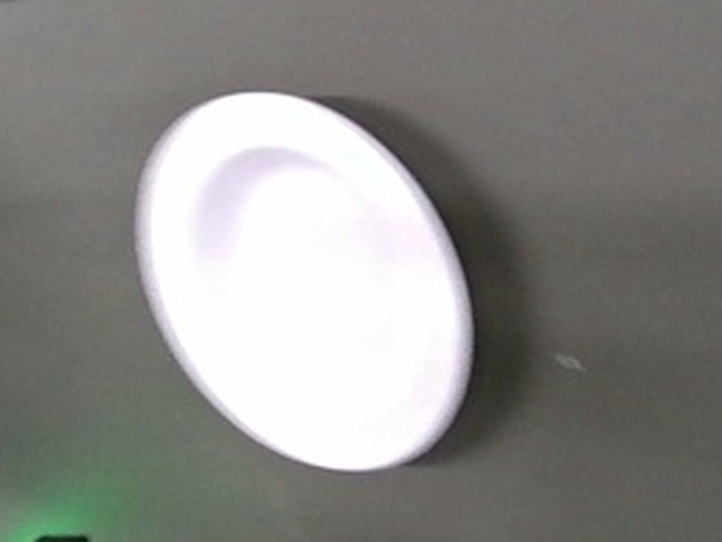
Could you work out the distance between the plate @ (304, 279) and point (273, 473)? Roughly is fine.

16 centimetres.

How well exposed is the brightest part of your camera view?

Overexposed and washed out.

Range to point (554, 169)? Roughly is fine.

52 centimetres.

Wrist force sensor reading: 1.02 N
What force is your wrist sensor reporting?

My wrist force sensor is reporting 1.02 N.

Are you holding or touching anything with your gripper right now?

I can't see my gripper holding or touching anything in this view.

Figure out whether point (273, 473) or point (563, 414) is nearer the camera.

Point (563, 414).

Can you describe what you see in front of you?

A white, round dish that looks like a plate or shallow bowl sits on a plain grey surface, with a dark shadow along its right side. There is a small pale mark on the surface to the right of it. A green glow and a bit of something dark show at the bottom left corner.

